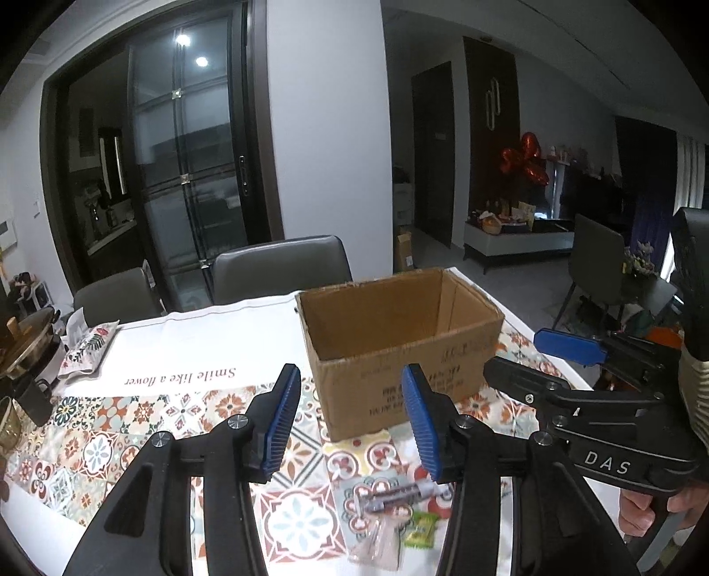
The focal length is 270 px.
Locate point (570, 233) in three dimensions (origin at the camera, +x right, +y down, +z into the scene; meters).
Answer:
(2.485, -0.774, 2.284)

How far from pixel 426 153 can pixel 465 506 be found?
349.8 centimetres

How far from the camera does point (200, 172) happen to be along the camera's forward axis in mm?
1166

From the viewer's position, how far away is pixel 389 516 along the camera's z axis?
22.0cm

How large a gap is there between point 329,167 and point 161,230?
1.016 m

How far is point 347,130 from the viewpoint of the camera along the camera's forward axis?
1.156 meters

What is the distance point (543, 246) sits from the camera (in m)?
2.284

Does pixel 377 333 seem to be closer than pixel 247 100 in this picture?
Yes

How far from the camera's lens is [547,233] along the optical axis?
2.208 metres

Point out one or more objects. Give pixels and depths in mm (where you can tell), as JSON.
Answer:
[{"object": "silver wrapper", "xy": [399, 492], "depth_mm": 248}, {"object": "floral packet", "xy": [89, 349]}, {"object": "green candy", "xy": [421, 529], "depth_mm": 206}, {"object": "metal pot", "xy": [26, 341]}, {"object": "open cardboard box", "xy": [399, 354], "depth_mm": 264}]

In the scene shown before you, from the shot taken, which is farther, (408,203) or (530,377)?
(408,203)

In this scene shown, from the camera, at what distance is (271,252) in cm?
70.3

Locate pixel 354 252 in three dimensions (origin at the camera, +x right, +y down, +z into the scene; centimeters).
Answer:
(1.7, -27.3, 150.3)

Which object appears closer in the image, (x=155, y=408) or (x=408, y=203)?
(x=155, y=408)

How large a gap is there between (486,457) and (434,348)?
8.61 inches

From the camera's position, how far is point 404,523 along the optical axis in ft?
0.697

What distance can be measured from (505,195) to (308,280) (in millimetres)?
2515

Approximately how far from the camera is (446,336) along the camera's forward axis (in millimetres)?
272
